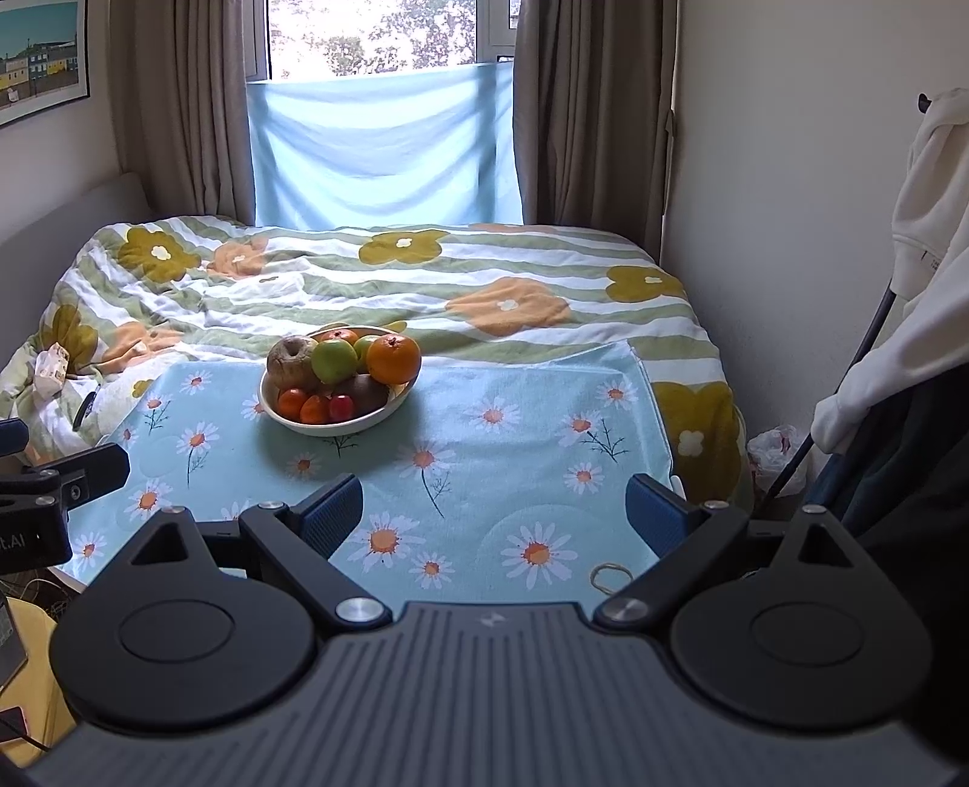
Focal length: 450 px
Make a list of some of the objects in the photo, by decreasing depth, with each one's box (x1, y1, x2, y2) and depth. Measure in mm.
brown curtain: [513, 0, 676, 260], 1299 mm
brown curtain: [110, 0, 255, 225], 1160 mm
floral striped blanket: [0, 217, 745, 501], 1041 mm
white plastic bag: [747, 425, 810, 496], 794 mm
white fruit bowl: [258, 324, 417, 438], 493 mm
brown round fruit: [266, 336, 317, 391], 486 mm
brown round fruit: [333, 374, 389, 417], 484 mm
green apple: [311, 338, 358, 385], 478 mm
orange fruit: [366, 334, 422, 385], 474 mm
orange fruit: [276, 388, 309, 422], 473 mm
orange fruit: [298, 395, 329, 424], 462 mm

